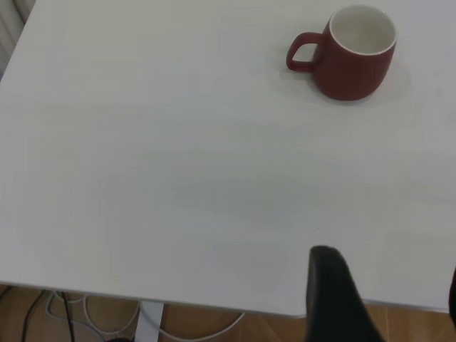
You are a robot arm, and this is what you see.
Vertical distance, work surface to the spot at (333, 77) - 3.7 centimeters
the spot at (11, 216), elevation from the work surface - 0.0 centimeters
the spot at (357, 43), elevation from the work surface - 3.9 centimeters
